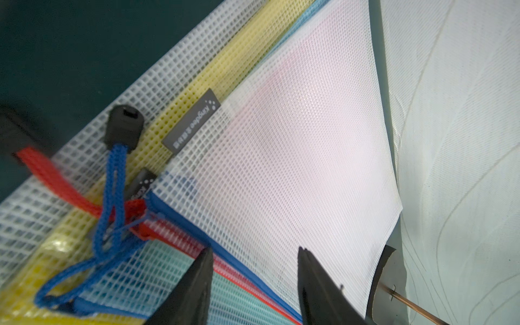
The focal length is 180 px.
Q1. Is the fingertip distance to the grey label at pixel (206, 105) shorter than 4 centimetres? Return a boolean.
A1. False

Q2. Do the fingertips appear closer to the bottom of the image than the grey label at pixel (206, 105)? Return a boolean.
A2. True

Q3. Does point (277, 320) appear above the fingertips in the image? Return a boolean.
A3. False

